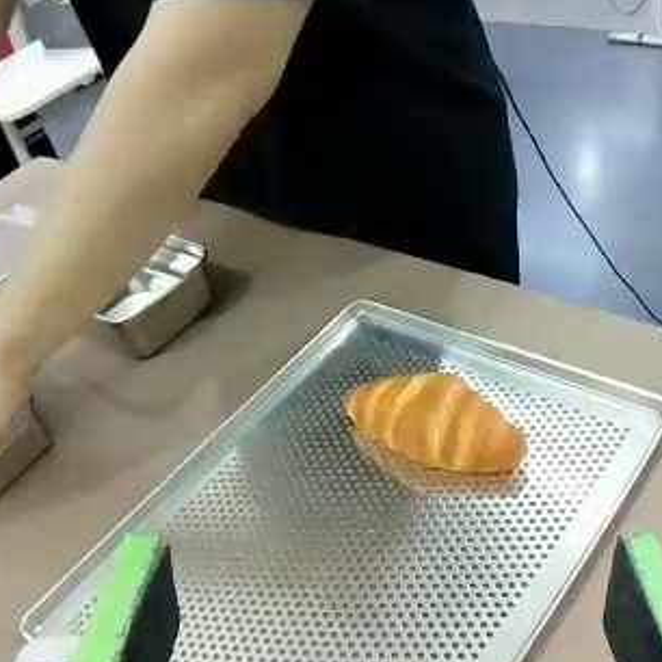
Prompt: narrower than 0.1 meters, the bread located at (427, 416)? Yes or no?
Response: yes

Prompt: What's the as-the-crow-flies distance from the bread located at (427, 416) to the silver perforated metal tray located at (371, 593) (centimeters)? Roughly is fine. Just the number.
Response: 13

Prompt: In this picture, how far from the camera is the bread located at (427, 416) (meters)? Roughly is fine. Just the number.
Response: 0.53

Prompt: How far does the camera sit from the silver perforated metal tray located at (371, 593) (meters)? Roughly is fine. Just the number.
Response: 0.49

